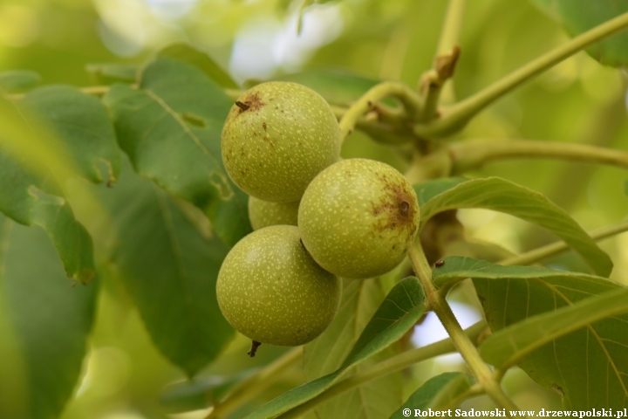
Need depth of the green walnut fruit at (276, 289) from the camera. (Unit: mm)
346

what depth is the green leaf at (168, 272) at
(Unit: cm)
48.2

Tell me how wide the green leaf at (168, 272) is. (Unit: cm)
5.1

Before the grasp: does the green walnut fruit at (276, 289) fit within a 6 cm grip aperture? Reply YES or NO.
YES

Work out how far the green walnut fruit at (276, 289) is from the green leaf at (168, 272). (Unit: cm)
14.7

